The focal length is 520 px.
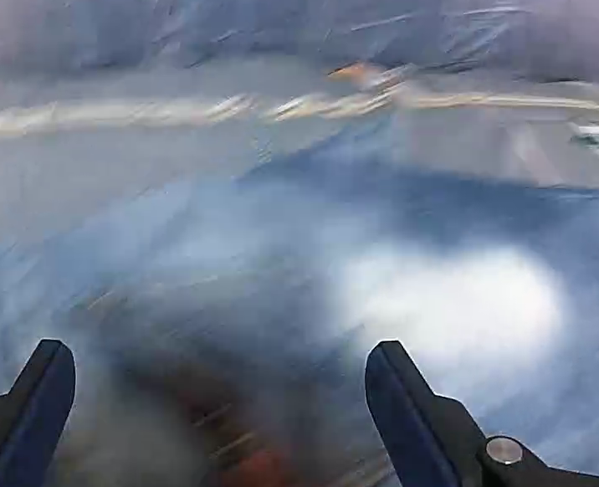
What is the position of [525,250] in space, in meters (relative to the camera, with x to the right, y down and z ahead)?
(0.140, 0.006, 0.296)

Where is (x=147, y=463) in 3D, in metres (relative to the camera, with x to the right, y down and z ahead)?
(-0.048, 0.074, 0.155)

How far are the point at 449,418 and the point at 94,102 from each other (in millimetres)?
340

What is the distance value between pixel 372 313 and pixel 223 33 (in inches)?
11.53

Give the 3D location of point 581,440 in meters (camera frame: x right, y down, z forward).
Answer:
(0.146, 0.099, 0.220)

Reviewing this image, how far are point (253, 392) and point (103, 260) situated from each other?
8.0cm

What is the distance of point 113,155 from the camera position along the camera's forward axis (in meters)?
0.303

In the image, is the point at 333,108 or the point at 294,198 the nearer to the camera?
the point at 294,198

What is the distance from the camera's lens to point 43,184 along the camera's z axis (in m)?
0.274

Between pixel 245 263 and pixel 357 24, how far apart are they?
0.334 m

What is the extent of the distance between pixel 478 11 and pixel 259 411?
49.3cm

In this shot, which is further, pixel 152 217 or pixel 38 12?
pixel 38 12

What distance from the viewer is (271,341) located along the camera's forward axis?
0.196 m

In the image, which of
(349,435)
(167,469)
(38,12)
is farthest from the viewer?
(38,12)

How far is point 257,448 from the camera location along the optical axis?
6.52 inches

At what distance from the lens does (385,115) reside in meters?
0.396

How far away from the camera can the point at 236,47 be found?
42.5cm

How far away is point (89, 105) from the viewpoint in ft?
1.121

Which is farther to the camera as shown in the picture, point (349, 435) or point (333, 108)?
point (333, 108)

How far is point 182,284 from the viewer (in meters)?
0.198

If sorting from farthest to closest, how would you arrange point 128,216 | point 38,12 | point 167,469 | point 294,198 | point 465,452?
point 38,12
point 294,198
point 128,216
point 167,469
point 465,452

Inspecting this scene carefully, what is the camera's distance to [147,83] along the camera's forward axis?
377 millimetres

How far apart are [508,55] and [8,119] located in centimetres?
53.4
